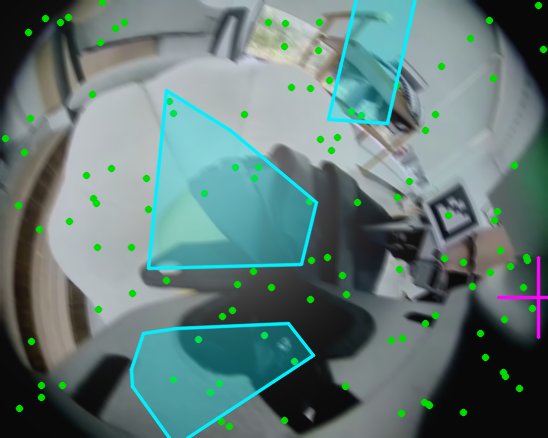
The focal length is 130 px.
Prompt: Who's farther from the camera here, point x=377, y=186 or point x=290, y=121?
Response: point x=377, y=186

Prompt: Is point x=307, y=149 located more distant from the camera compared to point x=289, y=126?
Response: Yes.

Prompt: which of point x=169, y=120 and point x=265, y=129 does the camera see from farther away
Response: point x=265, y=129

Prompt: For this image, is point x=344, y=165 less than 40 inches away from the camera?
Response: Yes.

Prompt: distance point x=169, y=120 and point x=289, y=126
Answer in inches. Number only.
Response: 11.9

